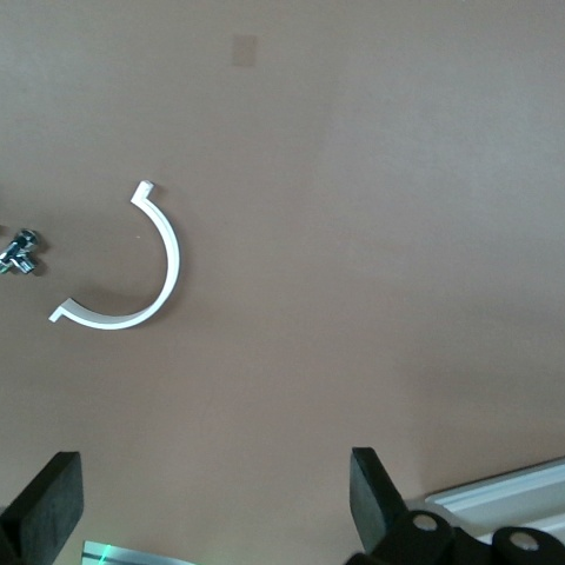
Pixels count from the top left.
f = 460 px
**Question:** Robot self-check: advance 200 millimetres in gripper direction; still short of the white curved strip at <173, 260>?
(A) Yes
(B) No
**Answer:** A

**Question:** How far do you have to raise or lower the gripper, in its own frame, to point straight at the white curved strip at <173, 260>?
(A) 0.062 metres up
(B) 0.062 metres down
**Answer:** A

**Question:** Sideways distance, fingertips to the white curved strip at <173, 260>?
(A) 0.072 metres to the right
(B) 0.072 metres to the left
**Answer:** B

